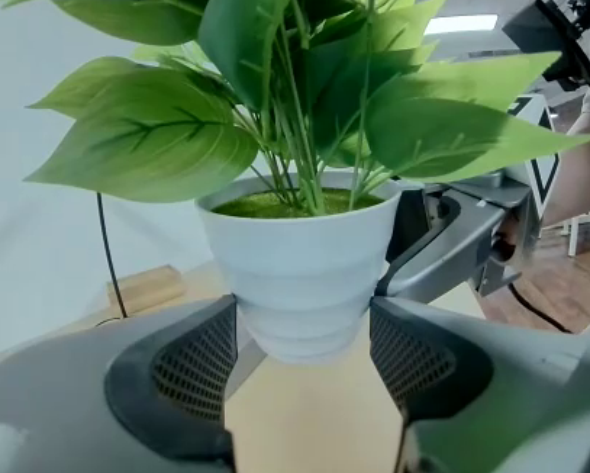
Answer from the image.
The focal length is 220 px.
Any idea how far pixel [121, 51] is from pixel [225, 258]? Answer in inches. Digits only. 35.3
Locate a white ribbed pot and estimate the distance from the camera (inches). [300, 260], 2.7 in
